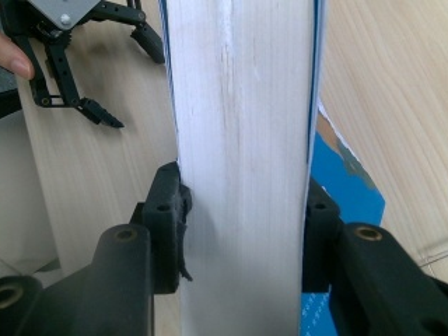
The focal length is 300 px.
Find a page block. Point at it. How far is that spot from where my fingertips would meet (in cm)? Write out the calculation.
Where the fingertips would meet: pixel (226, 191), depth ≈ 11.2 cm
Page block: pixel (242, 140), depth ≈ 8.0 cm
Forward = object depth - fingertip depth = 8.0 - 11.2 = -3.2 cm
Right of the fingertips ≈ 0.2 cm
Down from the fingertips ≈ -1.6 cm
Total distance = sqrt(forward^2 + right^2 + down^2) = sqrt((-3.2)^2 + 0.2^2 + (-1.6)^2) = 3.6 cm
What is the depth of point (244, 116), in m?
0.079
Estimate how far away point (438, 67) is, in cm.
31.5
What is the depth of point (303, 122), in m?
0.076
